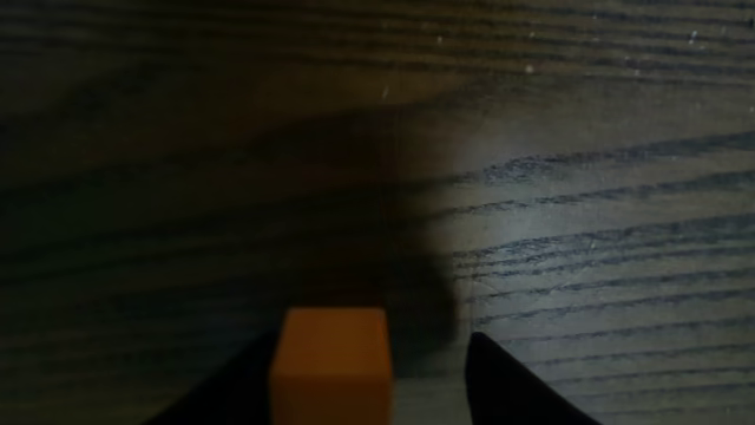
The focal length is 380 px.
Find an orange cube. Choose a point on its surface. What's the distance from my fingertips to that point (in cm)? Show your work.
Where the fingertips would meet: pixel (370, 355), depth ≈ 9.6 cm
Orange cube: pixel (332, 379), depth ≈ 7.5 cm
Forward = object depth − fingertip depth = 7.5 − 9.6 = -2.1 cm
Right of the fingertips ≈ -0.8 cm
Down from the fingertips ≈ -0.3 cm
Straight-line distance = √(forward² + right² + down²) = √((-2.1)² + (-0.8)² + (-0.3)²) = 2.3 cm
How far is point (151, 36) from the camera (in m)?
0.083
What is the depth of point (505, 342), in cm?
10.8
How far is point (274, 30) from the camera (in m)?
0.083
